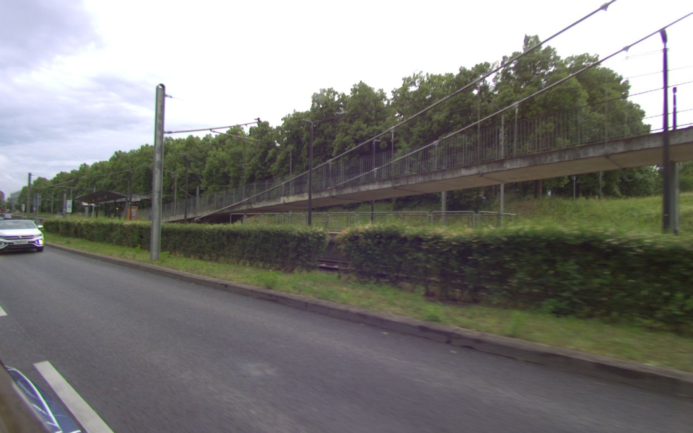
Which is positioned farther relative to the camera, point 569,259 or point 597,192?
point 597,192

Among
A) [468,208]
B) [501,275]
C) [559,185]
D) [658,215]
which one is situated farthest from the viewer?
[468,208]

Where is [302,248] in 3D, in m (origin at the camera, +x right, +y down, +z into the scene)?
(-1.10, 0.76, 9.52)

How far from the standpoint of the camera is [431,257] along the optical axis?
23.0 ft

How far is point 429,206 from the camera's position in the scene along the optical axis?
4192cm

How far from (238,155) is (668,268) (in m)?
67.7

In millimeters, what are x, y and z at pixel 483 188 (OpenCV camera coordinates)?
(5945, -1185, 16639)

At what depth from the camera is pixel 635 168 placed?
13.1 metres

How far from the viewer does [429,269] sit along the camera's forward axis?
7.08m

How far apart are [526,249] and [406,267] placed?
251cm

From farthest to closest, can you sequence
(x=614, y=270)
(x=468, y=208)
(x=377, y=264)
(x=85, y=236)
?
1. (x=468, y=208)
2. (x=85, y=236)
3. (x=377, y=264)
4. (x=614, y=270)

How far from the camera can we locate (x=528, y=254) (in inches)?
232

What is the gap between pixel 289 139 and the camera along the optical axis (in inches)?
2253

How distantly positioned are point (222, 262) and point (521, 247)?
30.2 feet

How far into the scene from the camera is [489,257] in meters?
6.35

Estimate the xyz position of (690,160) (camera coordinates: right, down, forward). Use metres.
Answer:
(10.66, -1.70, 11.85)

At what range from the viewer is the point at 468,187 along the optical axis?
1620cm

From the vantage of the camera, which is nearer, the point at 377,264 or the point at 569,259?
the point at 569,259

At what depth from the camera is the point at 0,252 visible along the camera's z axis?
1734 centimetres

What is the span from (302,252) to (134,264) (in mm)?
6256

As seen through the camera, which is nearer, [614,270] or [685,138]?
[614,270]

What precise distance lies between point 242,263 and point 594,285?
29.6 ft

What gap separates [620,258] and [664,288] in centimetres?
56
